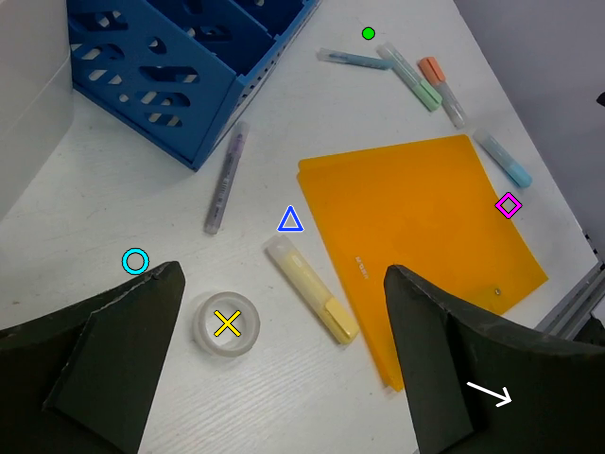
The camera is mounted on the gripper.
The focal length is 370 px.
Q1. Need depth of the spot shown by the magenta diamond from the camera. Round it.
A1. 22 inches

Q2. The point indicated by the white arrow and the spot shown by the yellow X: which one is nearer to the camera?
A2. the point indicated by the white arrow

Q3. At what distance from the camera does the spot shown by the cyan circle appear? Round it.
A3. 11 inches

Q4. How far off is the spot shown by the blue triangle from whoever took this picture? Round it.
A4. 14 inches

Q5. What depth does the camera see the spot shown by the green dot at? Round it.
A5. 21 inches

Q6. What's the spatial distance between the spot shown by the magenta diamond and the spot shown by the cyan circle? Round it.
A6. 20 inches

